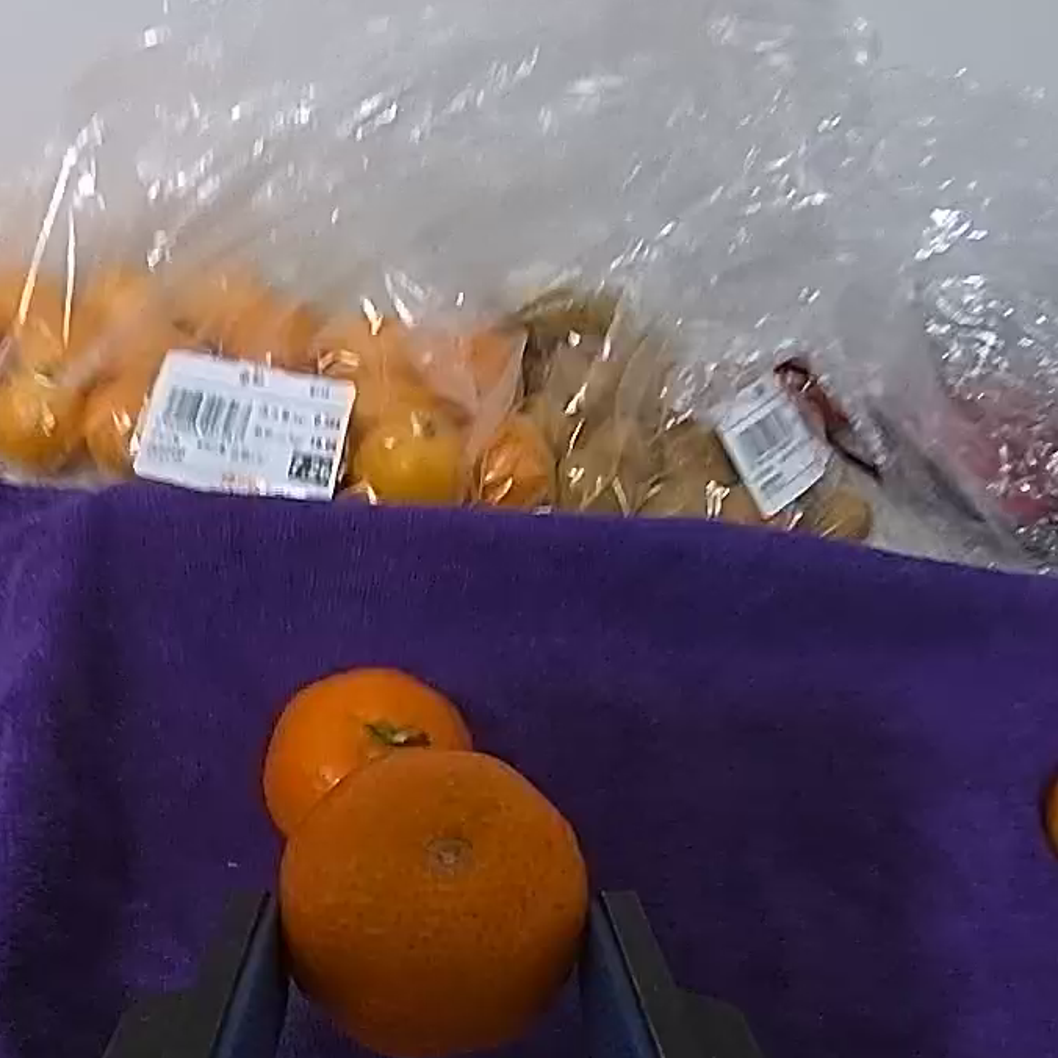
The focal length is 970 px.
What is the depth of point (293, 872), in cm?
11.5
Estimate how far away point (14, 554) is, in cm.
20.4
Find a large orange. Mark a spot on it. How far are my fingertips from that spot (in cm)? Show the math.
Where the fingertips would meet: at (430, 922), depth: about 13.1 cm
Large orange: at (434, 881), depth: about 10.9 cm
Ahead = object depth - fingertip depth = 10.9 - 13.1 = -2.2 cm
Right of the fingertips: about 0.1 cm
Down from the fingertips: about -1.1 cm
Distance = sqrt(ahead^2 + right^2 + down^2) = sqrt((-2.2)^2 + 0.1^2 + (-1.1)^2) = 2.5 cm
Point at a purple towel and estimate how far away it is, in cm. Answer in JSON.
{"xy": [808, 747], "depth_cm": 24.3}
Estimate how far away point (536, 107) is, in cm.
26.2
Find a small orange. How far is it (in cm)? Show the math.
Pixel: (348, 719)
Edge pixels: (264, 775), (438, 693)
Size in the image = sqrt((438 - 264)^2 + (775 - 693)^2) = 192 px
True size: about 3.7 cm
Distance = focal length * true size / size in the image = 970 * 3.7 / 192 = 18.7 cm
